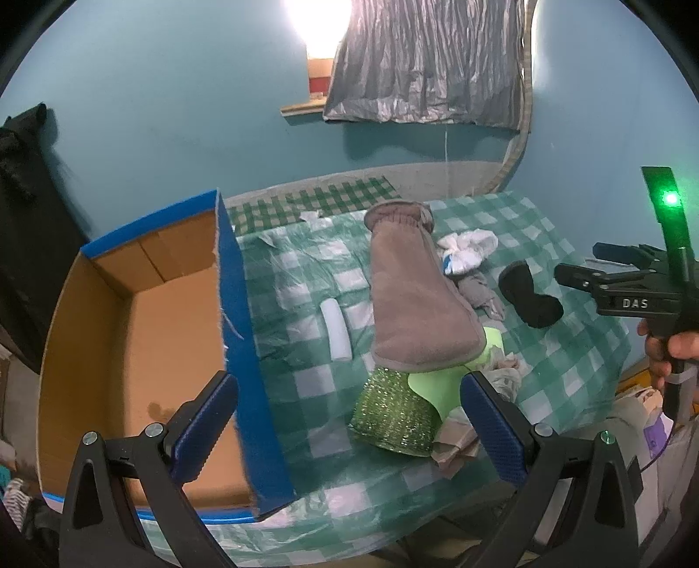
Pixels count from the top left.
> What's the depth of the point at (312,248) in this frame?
14.0 in.
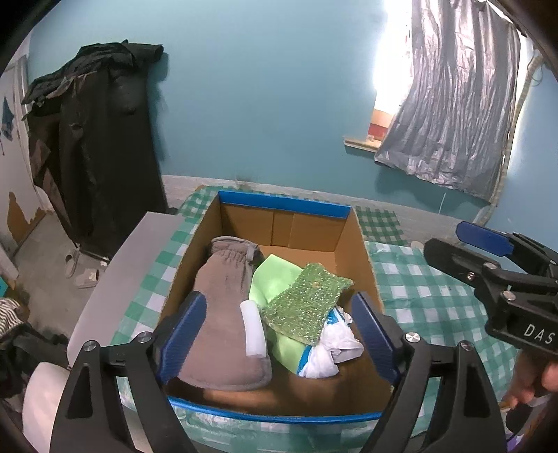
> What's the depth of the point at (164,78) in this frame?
29.0 in.
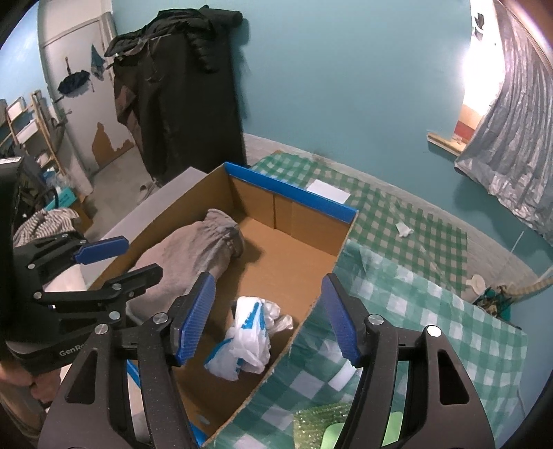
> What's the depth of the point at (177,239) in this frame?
10.8 in.
